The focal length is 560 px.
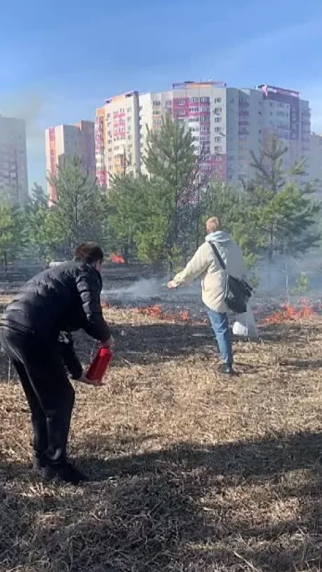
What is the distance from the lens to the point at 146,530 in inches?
102

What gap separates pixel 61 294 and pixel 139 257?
1458 centimetres

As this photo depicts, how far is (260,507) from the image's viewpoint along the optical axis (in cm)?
282

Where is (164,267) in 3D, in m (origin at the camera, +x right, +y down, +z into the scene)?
(0.12, -0.58, 17.44)

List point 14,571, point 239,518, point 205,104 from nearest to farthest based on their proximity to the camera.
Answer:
point 14,571
point 239,518
point 205,104

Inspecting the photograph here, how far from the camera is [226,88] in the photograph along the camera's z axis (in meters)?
55.0

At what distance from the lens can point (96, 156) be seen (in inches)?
2098

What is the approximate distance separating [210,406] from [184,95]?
53.0 meters

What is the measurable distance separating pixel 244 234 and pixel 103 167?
120ft

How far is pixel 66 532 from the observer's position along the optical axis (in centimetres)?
253

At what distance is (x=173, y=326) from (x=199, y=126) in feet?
160

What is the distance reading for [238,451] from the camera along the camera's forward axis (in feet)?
11.7

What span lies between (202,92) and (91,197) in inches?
1455

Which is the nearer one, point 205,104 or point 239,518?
point 239,518

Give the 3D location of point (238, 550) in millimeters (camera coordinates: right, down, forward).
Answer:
(339, 1155, 2418)

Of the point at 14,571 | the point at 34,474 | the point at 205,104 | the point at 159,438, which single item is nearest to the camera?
the point at 14,571

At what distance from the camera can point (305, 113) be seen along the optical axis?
6114cm

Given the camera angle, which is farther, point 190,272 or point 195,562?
point 190,272

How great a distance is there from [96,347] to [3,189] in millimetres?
40824

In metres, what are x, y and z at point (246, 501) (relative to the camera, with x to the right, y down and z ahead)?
(0.44, 1.12, 2.89)

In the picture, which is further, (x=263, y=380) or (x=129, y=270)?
(x=129, y=270)

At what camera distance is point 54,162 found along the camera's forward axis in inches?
2103

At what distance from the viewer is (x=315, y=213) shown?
20682 mm
